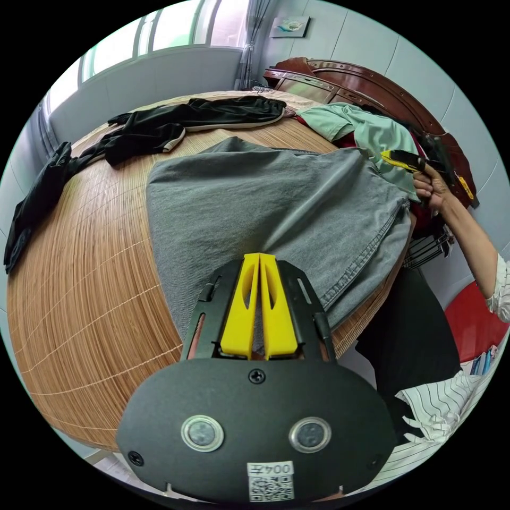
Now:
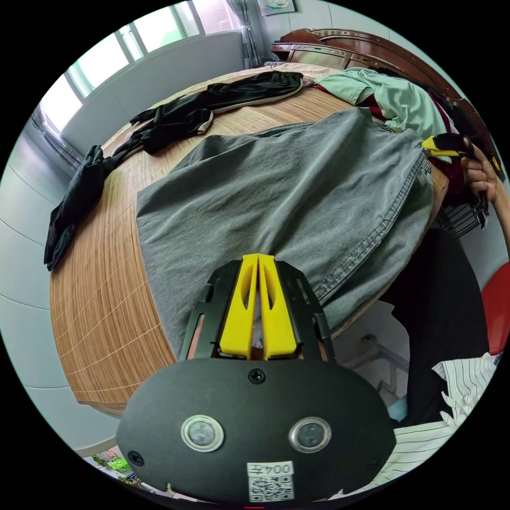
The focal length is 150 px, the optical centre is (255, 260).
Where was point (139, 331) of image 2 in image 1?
[85, 380]
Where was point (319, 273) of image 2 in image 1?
hidden
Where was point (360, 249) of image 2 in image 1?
moved
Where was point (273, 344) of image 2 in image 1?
on the gripper
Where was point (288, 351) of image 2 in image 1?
on the gripper
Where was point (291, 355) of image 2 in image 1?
on the gripper
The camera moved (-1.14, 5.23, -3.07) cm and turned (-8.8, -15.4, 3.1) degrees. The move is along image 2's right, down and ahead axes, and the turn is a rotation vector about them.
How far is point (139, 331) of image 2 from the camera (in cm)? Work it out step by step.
Match in image 1: (85, 380)
Lens distortion: too large to triangulate
Estimated depth ≈ 20.0 cm
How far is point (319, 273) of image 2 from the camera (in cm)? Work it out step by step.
Match in image 1: hidden, so can't triangulate
Estimated depth ≈ 17.3 cm
